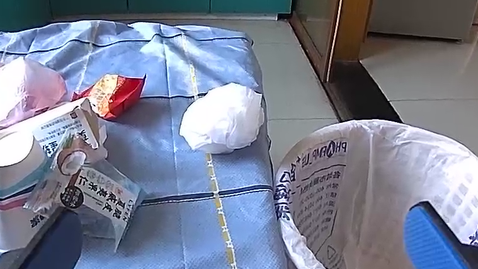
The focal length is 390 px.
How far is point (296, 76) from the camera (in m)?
1.56
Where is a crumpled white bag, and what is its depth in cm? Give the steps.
Location: (223, 118)
Opposite edges: (182, 118), (264, 118)
Apparent size = 264 − 182 = 82 px
True size ≈ 8.1 cm
Distance = focal length × true size ÷ apparent size = 390 × 8.1 ÷ 82 = 38.5 cm
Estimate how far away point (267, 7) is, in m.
1.98
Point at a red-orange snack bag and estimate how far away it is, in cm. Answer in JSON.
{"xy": [116, 92], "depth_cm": 42.2}
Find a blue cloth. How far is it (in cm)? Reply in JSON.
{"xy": [176, 256], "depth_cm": 28.2}
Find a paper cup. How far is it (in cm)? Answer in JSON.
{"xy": [12, 187], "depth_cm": 23.8}
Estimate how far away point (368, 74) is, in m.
1.59
